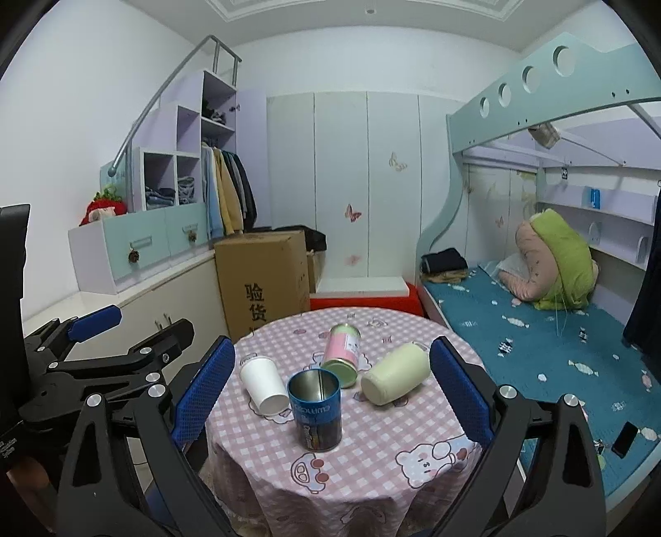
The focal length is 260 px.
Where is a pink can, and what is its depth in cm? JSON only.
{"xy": [342, 354], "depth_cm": 42.1}
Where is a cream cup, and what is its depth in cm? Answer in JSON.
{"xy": [395, 373], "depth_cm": 36.1}
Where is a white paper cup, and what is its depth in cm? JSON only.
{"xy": [263, 390], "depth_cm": 35.2}
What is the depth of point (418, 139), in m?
1.629
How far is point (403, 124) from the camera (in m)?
1.609
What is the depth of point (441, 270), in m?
1.604
